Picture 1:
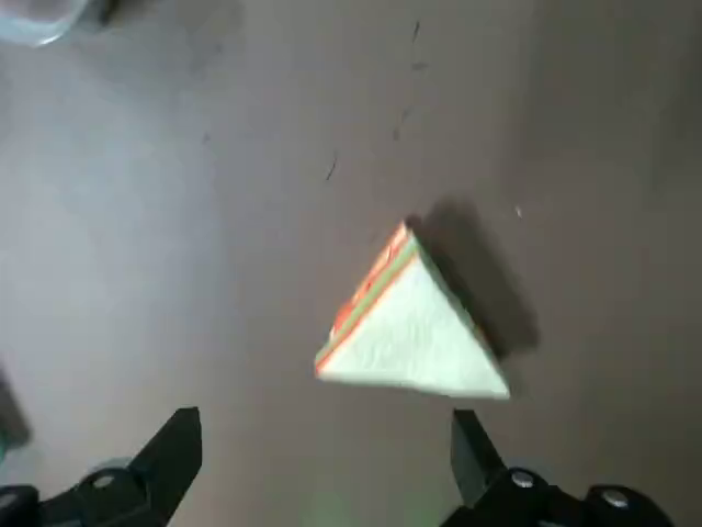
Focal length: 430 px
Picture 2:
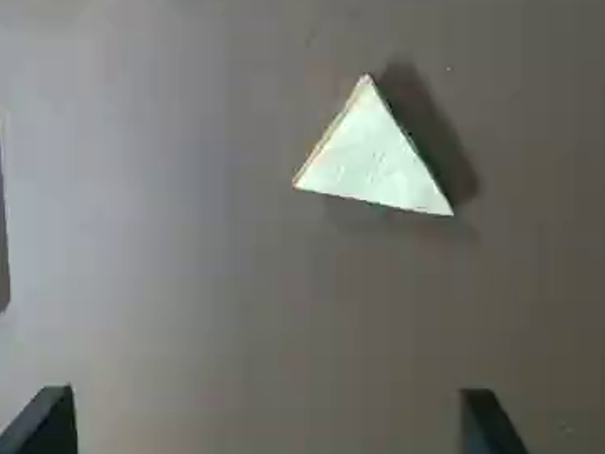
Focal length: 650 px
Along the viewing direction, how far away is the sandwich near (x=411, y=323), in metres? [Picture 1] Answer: 0.286 metres
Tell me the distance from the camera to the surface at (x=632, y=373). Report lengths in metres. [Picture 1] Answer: 0.353 metres
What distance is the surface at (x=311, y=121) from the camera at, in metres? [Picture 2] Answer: 0.620 metres
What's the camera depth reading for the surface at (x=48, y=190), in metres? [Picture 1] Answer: 0.302 metres
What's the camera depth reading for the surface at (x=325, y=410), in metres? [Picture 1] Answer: 0.389 metres
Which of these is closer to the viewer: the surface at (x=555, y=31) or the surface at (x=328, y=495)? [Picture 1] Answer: the surface at (x=555, y=31)
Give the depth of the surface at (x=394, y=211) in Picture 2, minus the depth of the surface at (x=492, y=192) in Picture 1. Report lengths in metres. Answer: 0.349 metres
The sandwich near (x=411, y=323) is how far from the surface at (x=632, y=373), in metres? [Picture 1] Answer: 0.212 metres
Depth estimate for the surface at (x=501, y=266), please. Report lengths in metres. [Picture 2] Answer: 0.643 metres
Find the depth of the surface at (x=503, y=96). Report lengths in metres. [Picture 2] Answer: 0.601 metres
